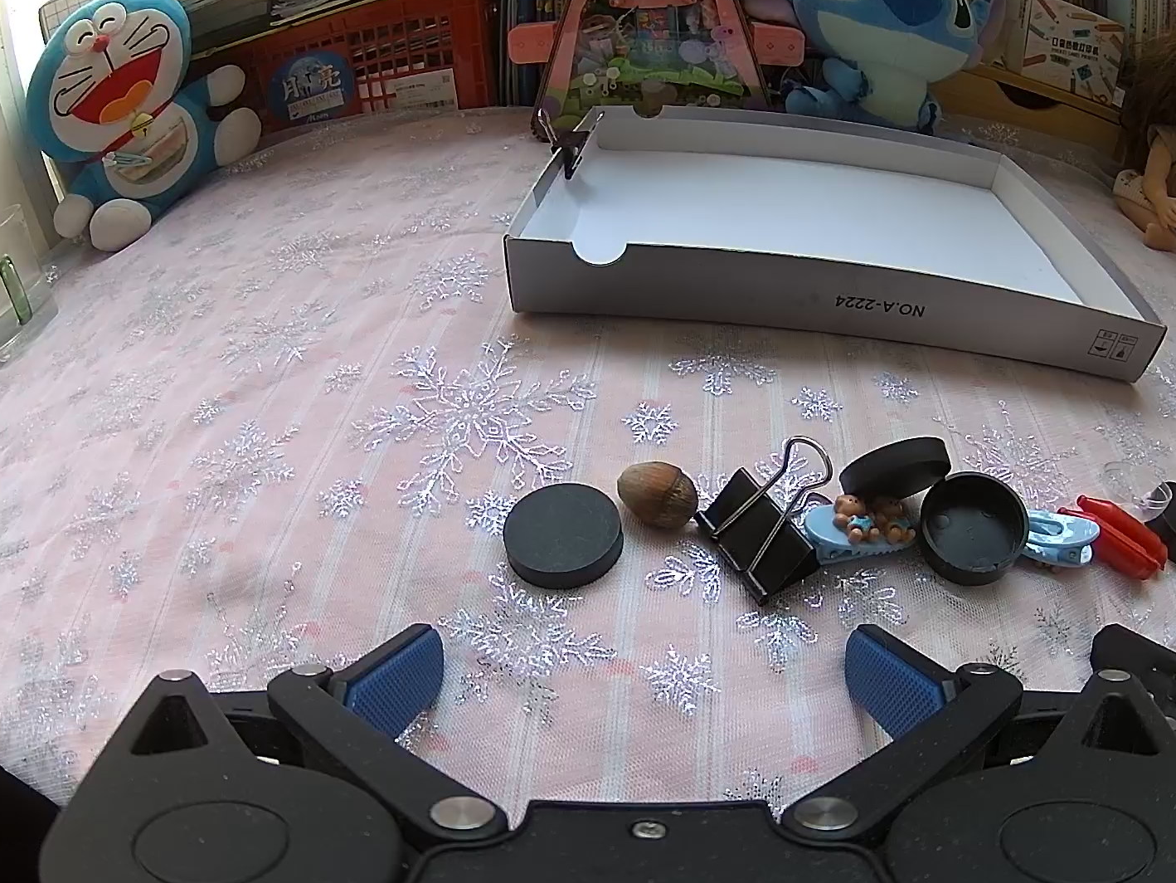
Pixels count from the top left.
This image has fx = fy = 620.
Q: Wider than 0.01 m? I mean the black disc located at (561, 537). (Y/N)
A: Y
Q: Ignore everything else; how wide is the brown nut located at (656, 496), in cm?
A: The physical width of the brown nut located at (656, 496) comes out to 2.2 cm.
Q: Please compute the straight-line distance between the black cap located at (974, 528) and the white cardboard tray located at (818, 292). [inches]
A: In the real scene, the black cap located at (974, 528) and the white cardboard tray located at (818, 292) are separated by 4.3 in, point to point.
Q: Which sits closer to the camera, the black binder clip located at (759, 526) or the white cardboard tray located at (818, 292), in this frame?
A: Looking at the black binder clip located at (759, 526) and the white cardboard tray located at (818, 292), what sits nearer the lens is the black binder clip.
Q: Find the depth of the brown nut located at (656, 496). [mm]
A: The brown nut located at (656, 496) appears at a camera distance of 172 mm.
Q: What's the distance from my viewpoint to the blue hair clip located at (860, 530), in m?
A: From where the picture was taken, the blue hair clip located at (860, 530) is about 0.162 m away.
